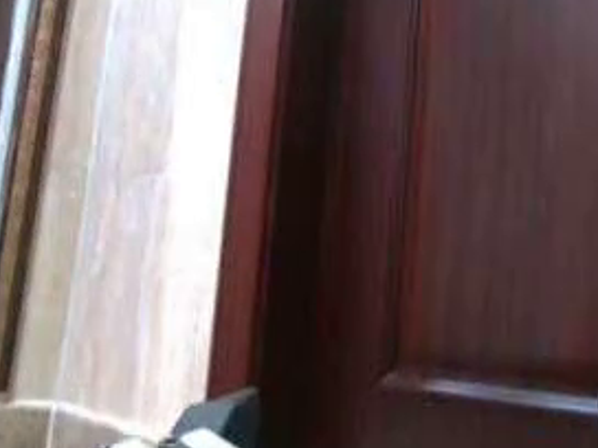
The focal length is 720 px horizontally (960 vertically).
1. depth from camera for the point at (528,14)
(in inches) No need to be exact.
31 in.
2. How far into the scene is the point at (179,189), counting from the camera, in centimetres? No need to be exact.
105 cm.
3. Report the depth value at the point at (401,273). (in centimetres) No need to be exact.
87 cm.
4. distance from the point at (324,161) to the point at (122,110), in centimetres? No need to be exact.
39 cm.
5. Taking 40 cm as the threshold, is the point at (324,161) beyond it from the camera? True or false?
True.
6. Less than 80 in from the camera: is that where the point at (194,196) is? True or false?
True.
